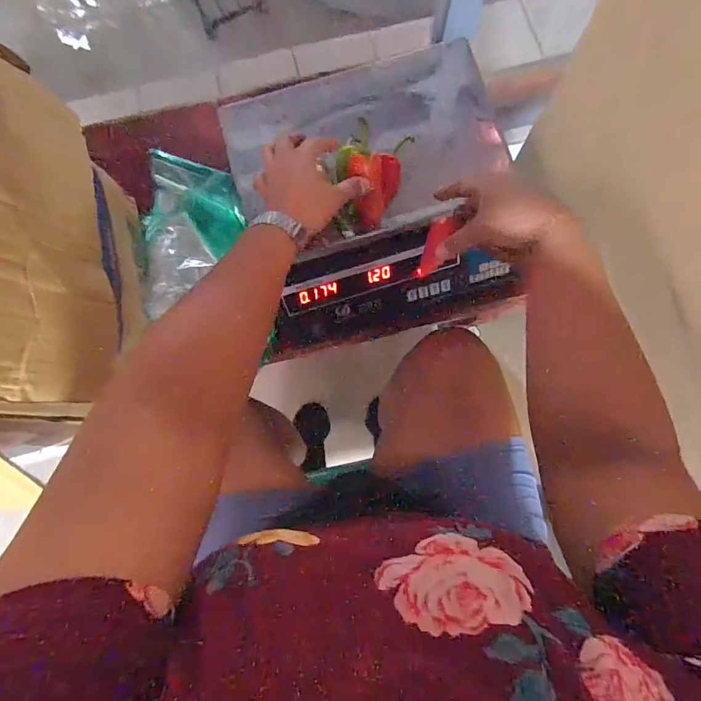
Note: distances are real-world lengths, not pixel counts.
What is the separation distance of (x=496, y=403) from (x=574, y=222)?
23.0 centimetres

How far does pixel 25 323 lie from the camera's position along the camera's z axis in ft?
1.103

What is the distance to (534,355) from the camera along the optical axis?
1.194ft

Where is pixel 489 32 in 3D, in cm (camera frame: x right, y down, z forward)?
(38.6, -88.3, 114.3)

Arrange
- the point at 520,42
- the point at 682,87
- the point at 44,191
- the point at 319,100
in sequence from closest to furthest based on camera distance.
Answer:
the point at 682,87 → the point at 44,191 → the point at 319,100 → the point at 520,42

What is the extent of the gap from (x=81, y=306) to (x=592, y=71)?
53.7 cm

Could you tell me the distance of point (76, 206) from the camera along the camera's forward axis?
41.9 cm

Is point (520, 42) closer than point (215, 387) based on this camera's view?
No

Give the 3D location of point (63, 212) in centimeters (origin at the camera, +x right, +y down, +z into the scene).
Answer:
(-28.1, -13.5, 40.3)

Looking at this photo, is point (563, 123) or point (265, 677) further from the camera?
point (563, 123)

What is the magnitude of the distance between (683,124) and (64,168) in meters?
0.568

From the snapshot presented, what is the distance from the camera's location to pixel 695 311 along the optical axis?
37.3 centimetres

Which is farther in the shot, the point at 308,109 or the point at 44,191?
the point at 308,109

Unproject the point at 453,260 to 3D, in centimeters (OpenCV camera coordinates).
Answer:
(13.5, -11.8, 54.3)

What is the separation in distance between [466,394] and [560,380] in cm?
17.7

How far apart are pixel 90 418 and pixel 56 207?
0.259 m

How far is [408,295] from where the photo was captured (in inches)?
22.17

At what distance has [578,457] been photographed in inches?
12.92

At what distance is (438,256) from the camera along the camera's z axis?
542 mm

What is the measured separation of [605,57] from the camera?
383mm

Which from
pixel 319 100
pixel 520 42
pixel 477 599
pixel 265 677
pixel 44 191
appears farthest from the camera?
pixel 520 42

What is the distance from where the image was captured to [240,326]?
37.8 cm

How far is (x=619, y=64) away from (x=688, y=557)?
0.407 m
